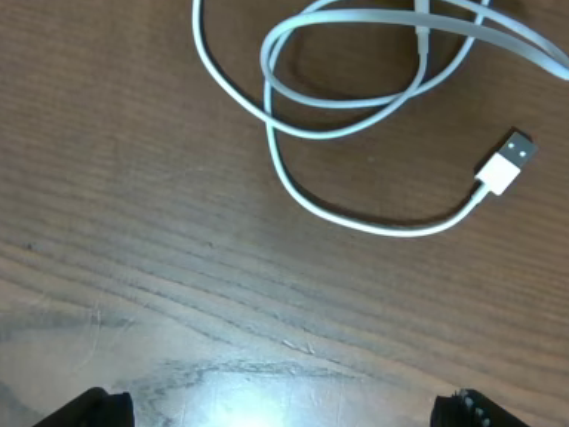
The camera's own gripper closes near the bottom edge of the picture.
- to reach the plug at <498, 172> do the jaws go right?
A. No
B. Yes
- B
- How much approach distance remains between the fingertips and the plug at <498, 172>?
A. 0.132m
B. 0.200m
- A
